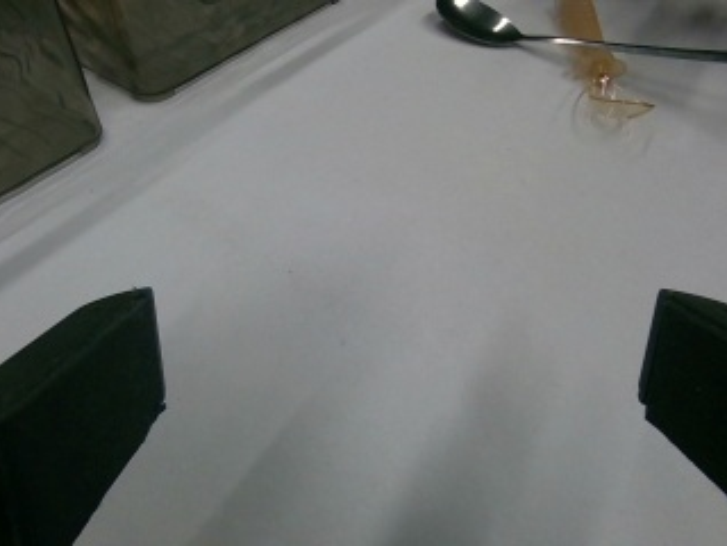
Operator: Estimate the distance from the camera to the spot at pixel [489, 101].
Robot: 23.9 centimetres
Operator: Which object, the spot at pixel [553, 128] or the spot at pixel [114, 497], has more distance to the camera?
Robot: the spot at pixel [553, 128]
Operator: From this vantage point, how far off is the spot at pixel [255, 44]?
Robot: 24.6 centimetres
Operator: depth from camera for the spot at pixel [87, 169]
Robot: 18.3 centimetres
Operator: Which is farther out, the spot at pixel [362, 433] or the spot at pixel [698, 240]?
Robot: the spot at pixel [698, 240]
